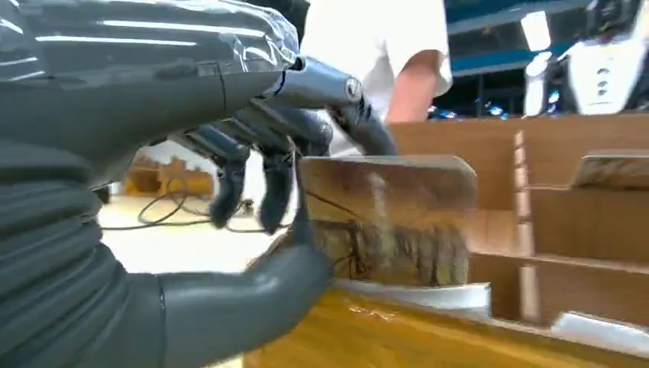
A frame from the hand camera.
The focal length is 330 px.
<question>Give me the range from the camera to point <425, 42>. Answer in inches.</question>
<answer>approx. 25.1 inches</answer>
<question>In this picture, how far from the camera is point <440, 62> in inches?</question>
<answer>approx. 25.8 inches</answer>
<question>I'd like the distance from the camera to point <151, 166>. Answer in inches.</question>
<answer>approx. 34.6 inches</answer>
